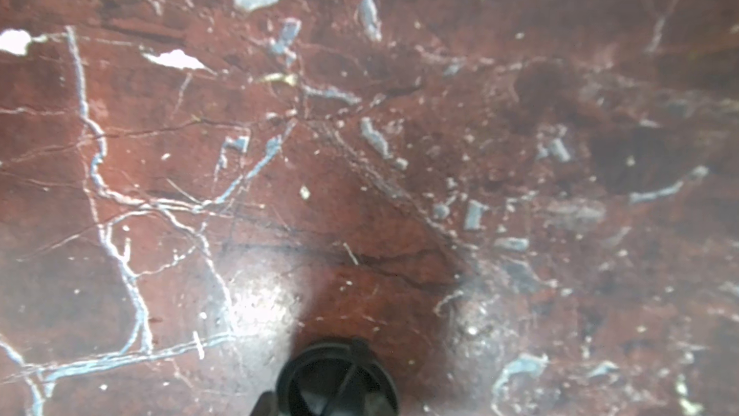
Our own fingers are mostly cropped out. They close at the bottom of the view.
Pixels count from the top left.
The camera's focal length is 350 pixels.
Operator: How much left-right adjustment before the fingers are lined up with the small black round plug located at x=335, y=394? In millimeters, please. Digits only. Positive means right.
Robot: 4
